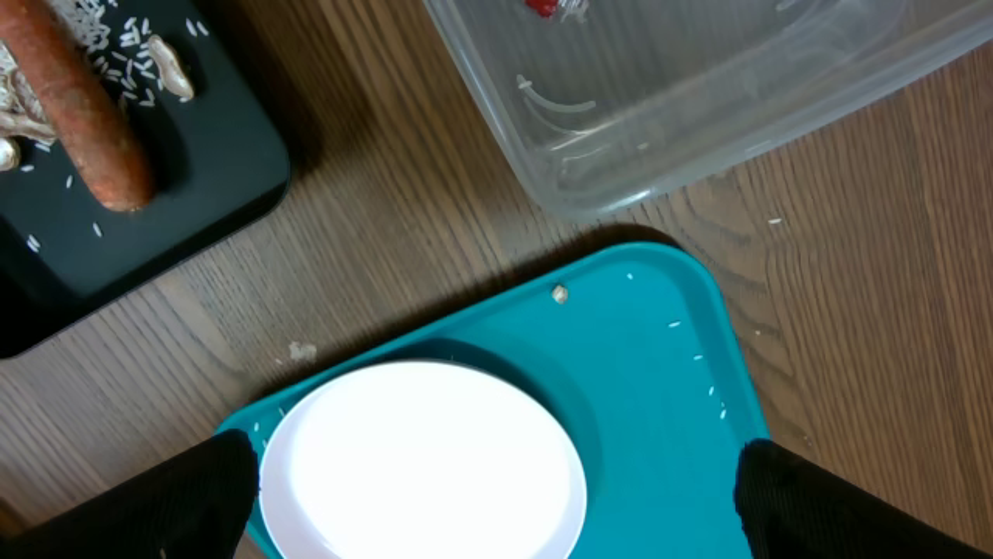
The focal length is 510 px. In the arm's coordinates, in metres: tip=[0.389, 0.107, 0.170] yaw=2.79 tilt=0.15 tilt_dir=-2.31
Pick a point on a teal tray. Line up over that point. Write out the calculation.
Teal tray: at (622, 356)
Spot straight below the gripper: (479, 239)
Gap right in the picture: about 0.081 m
Gap up in the picture: about -0.066 m
Picture right, in the arm's axes = (cos(yaw), sin(yaw)) = (cos(2.79), sin(2.79)) = (-0.939, 0.344)
Picture up, in the arm's axes = (-sin(yaw), cos(yaw)) = (-0.344, -0.939)
Move = gap right * picture right + gap up * picture up = 0.081 * (-0.939, 0.344) + (-0.066) * (-0.344, -0.939) = (-0.053, 0.090) m
New position = tip + move = (0.389, 0.107) + (-0.053, 0.090) = (0.336, 0.197) m
Distance to move = sqrt((-0.053)^2 + 0.090^2) = 0.104 m
Already lined up (within 0.02 m)? 0.104 >= 0.02, so no
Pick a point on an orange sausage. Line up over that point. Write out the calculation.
Orange sausage: at (98, 138)
Spot straight below the gripper: (479, 239)
Gap right in the picture: about -0.164 m
Gap up in the picture: about 0.050 m
Picture right, in the arm's axes = (cos(yaw), sin(yaw)) = (cos(2.79), sin(2.79)) = (-0.939, 0.344)
Picture up, in the arm's axes = (-sin(yaw), cos(yaw)) = (-0.344, -0.939)
Move = gap right * picture right + gap up * picture up = -0.164 * (-0.939, 0.344) + 0.050 * (-0.344, -0.939) = (0.137, -0.103) m
New position = tip + move = (0.389, 0.107) + (0.137, -0.103) = (0.526, 0.004) m
Distance to move = sqrt(0.137^2 + (-0.103)^2) = 0.171 m
Already lined up (within 0.02 m)? 0.171 >= 0.02, so no
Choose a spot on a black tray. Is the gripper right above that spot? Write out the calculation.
Black tray: at (211, 142)
Spot straight below the gripper: (479, 239)
Gap right in the picture: about -0.127 m
Gap up in the picture: about 0.048 m
Picture right, in the arm's axes = (cos(yaw), sin(yaw)) = (cos(2.79), sin(2.79)) = (-0.939, 0.344)
Picture up, in the arm's axes = (-sin(yaw), cos(yaw)) = (-0.344, -0.939)
Move = gap right * picture right + gap up * picture up = -0.127 * (-0.939, 0.344) + 0.048 * (-0.344, -0.939) = (0.103, -0.089) m
New position = tip + move = (0.389, 0.107) + (0.103, -0.089) = (0.492, 0.018) m
Distance to move = sqrt(0.103^2 + (-0.089)^2) = 0.136 m
Lined up (within 0.02 m)? 0.136 >= 0.02, so no
